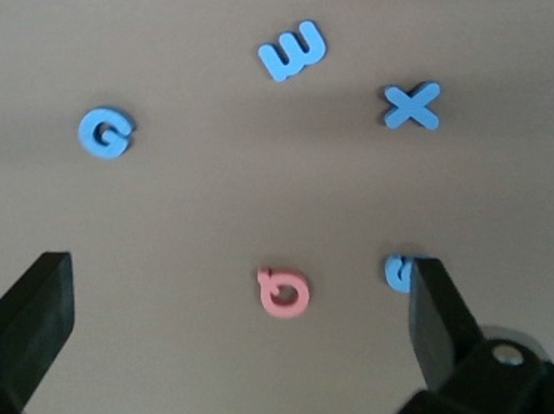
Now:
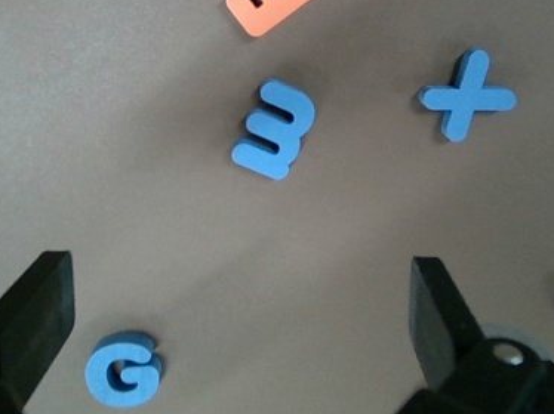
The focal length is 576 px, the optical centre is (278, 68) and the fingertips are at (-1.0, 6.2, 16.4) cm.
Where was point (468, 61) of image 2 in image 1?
[427, 86]
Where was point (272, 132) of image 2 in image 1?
[291, 51]
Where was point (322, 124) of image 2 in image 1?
[321, 66]
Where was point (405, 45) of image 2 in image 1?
[397, 54]
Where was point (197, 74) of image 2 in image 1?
out of view
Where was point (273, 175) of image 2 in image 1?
[274, 76]
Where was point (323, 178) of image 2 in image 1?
[300, 98]
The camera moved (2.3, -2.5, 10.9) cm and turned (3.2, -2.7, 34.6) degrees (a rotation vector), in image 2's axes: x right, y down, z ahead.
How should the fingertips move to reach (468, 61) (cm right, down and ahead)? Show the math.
In image 1: (427, 86)
Lens distortion: small
Corrected for the turn = (427, 86) rotated by (-3.2, 2.7, -34.6) degrees = (448, 20)
Shift in y = 20 - 61 = -41 px
Pixels from centre = 20 - 68 = -48 px
Depth = (focal length · move down - pixels from centre · move ahead) / shift = (576 · (-2.5) - (-48) · 10.9) / (-41) = (-1440 - (-523.2)) / (-41) = -916.8 / (-41) = 22.4 cm
Right of the camera = (x - centre x) · depth / focal length = (468 - 278) · 22.4 / 576 = 7.4 cm
Down from the camera = (y - centre y) · depth / focal length = (61 - 68) · 22.4 / 576 = -0.3 cm
Offset = (right, down, depth) - fingertips = (7.4, -0.3, 22.4) - (-1.0, 6.2, 16.4) = (8.4, -6.5, 6.0) cm
Would closing now pinch that exact spot? no
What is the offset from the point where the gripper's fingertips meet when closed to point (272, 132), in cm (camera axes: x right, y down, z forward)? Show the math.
In image 1: (291, 51)
Lens distortion: small
Corrected for the turn = (291, 51) rotated by (-3.2, 2.7, -34.6) degrees = (314, 69)
Shift in y = 69 - 132 = -63 px
Pixels from centre = 69 - 68 = 1 px
Depth = (focal length · move down - pixels from centre · move ahead) / shift = (576 · (-2.5) - 1 · 10.9) / (-63) = (-1440 - 10.9) / (-63) = -1450.9 / (-63) = 23.0 cm
Right of the camera = (x - centre x) · depth / focal length = (272 - 278) · 23.0 / 576 = -0.2 cm
Down from the camera = (y - centre y) · depth / focal length = (132 - 68) · 23.0 / 576 = 2.6 cm
Offset = (right, down, depth) - fingertips = (-0.2, 2.6, 23.0) - (-1.0, 6.2, 16.4) = (0.8, -3.6, 6.6) cm
Would closing now pinch that exact spot? no
